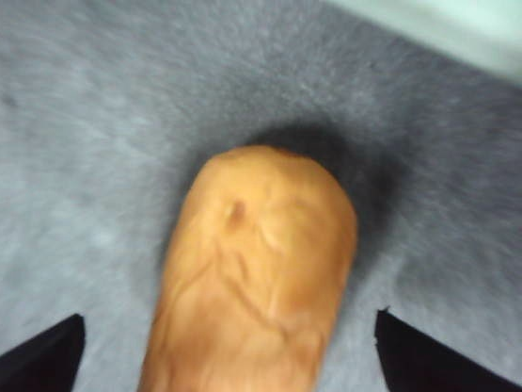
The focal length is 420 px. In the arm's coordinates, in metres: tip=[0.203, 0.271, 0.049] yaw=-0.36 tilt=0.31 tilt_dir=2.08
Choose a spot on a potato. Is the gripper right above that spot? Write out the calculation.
Potato: at (249, 311)
Where the gripper would land: (232, 326)
Offset right in the image ≈ 0.009 m
Offset up in the image ≈ 0.014 m
Image right, in the arm's axes = (cos(yaw), sin(yaw)) = (cos(-0.36), sin(-0.36)) = (0.936, -0.352)
Image up, in the arm's axes = (-sin(yaw), cos(yaw)) = (0.352, 0.936)
Move = offset right * image right + offset up * image up = 0.009 * (0.936, -0.352) + 0.014 * (0.352, 0.936) = (0.013, 0.010) m
New position = tip + move = (0.203, 0.271) + (0.013, 0.010) = (0.216, 0.281) m
Distance to move = sqrt(0.013^2 + 0.010^2) = 0.016 m
Lined up (within 0.02 m)? 0.016 < 0.02, so yes
